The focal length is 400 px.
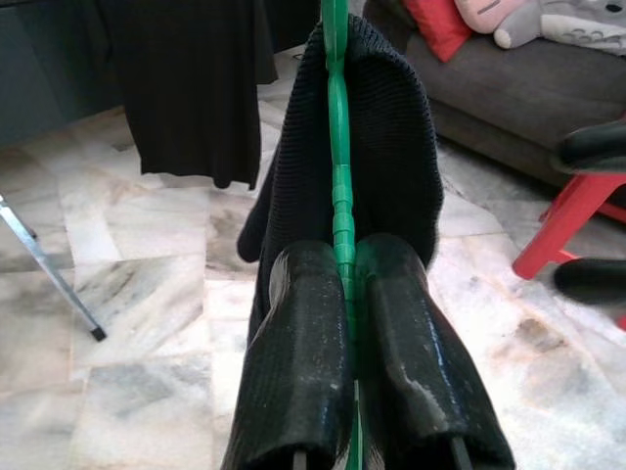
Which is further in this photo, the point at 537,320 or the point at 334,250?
the point at 537,320

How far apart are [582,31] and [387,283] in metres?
1.494

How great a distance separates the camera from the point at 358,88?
111 millimetres

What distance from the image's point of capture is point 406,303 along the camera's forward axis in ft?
0.215

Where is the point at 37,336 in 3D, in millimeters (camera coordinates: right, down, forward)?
(-655, 235, 928)

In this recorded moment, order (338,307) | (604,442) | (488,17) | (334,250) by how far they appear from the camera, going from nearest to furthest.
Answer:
1. (338,307)
2. (334,250)
3. (604,442)
4. (488,17)

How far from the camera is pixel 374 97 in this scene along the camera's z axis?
11.1 cm

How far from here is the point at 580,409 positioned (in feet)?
3.009

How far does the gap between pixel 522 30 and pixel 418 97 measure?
1373 millimetres

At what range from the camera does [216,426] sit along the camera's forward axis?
0.822 m

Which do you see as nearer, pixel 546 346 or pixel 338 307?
pixel 338 307

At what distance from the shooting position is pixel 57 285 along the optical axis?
0.863 m

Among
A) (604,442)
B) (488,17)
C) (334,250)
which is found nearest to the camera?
(334,250)

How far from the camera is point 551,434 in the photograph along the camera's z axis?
87.3 cm

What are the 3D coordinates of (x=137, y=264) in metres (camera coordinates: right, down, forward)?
(-0.495, 0.080, 1.093)

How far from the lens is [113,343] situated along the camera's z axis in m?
0.929

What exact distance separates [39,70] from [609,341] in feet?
5.449

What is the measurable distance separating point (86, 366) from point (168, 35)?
793 millimetres

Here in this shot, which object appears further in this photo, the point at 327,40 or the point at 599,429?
the point at 599,429

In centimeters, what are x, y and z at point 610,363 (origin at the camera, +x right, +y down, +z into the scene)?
(74.2, 32.3, 100.4)

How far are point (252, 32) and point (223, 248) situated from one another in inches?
22.51

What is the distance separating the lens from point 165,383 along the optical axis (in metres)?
0.874

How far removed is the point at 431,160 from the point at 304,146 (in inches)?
1.50
